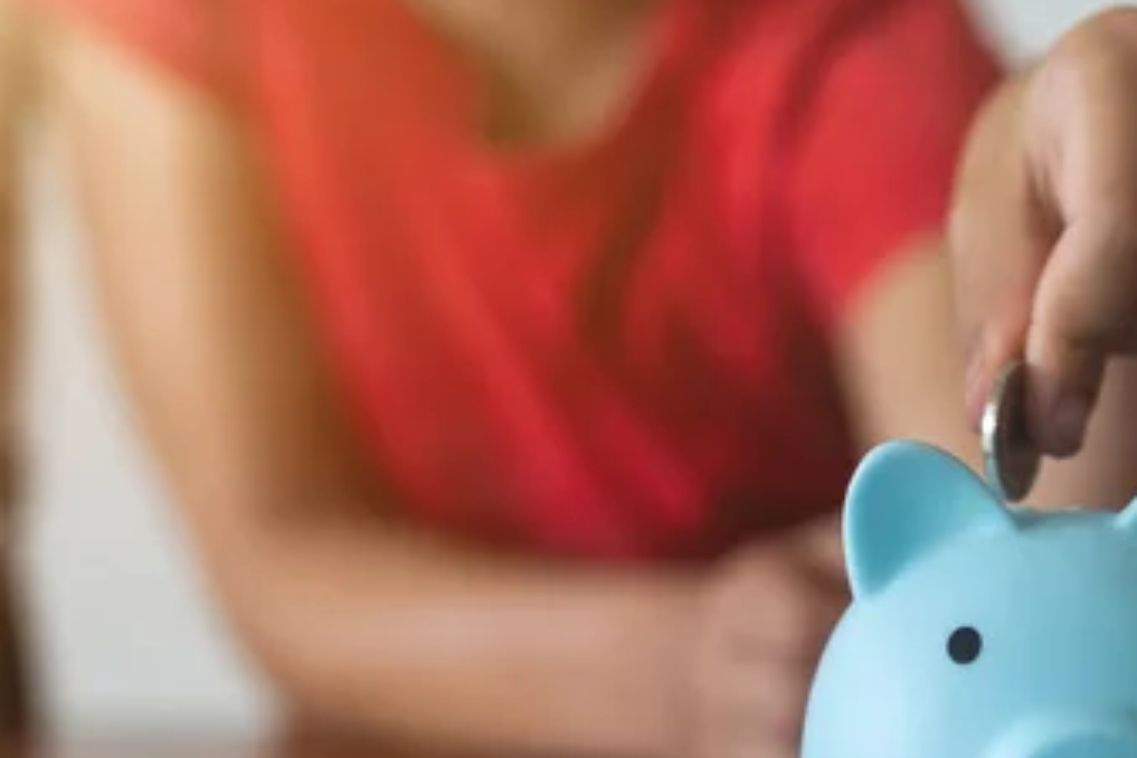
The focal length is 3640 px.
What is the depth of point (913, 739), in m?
0.601
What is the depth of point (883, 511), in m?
0.626
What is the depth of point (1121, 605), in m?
0.604
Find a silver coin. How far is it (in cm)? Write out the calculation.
Position in the image: (1011, 437)
Edges: (1007, 363), (1014, 501)
Span in the image = √((1014 - 1007)² + (501 - 363)²) = 138 px
Actual span ≈ 2.5 cm
Depth = focal length · actual span / span in the image = 3640 · 2.5 / 138 = 65.9 cm
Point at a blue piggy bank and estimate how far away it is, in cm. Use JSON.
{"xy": [1064, 752], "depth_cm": 58.8}
